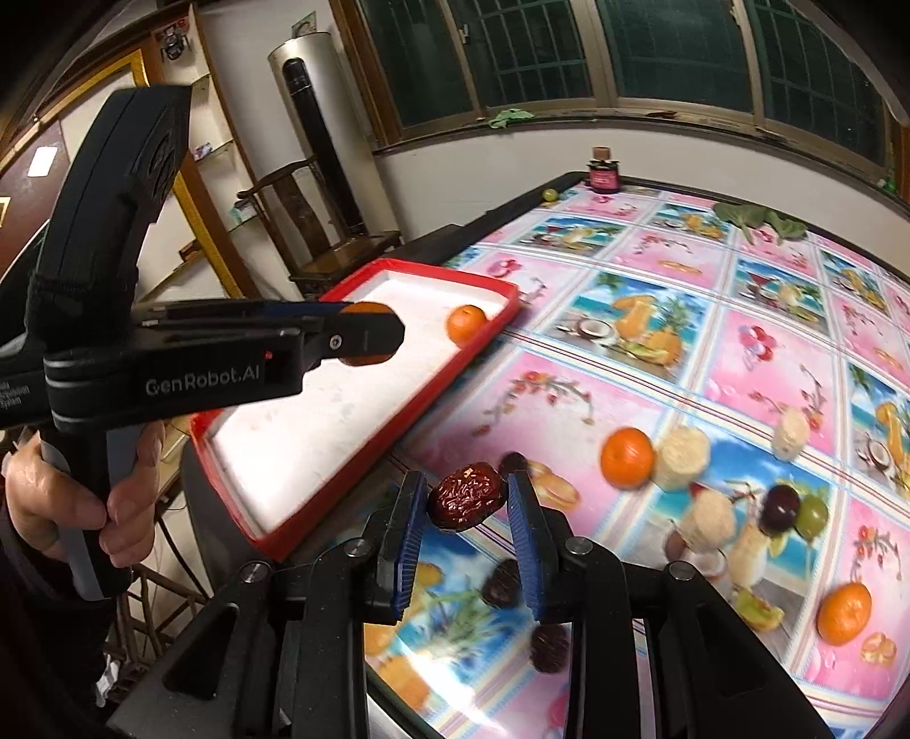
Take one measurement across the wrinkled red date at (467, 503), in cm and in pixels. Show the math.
Physical size ~ 2.0 cm
Edges: (452, 474), (478, 523)
Size in pixels = sqrt((478 - 452)**2 + (523 - 474)**2) = 55 px
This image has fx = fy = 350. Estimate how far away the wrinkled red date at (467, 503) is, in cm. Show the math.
Depth = focal length * physical size / size in pixels = 350 * 2.0 / 55 = 12.7 cm
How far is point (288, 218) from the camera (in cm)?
139.9
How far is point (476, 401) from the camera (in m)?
0.262
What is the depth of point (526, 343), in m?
0.296
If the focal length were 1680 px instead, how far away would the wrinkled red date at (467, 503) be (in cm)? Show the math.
Depth = focal length * physical size / size in pixels = 1680 * 2.0 / 55 = 61.1 cm
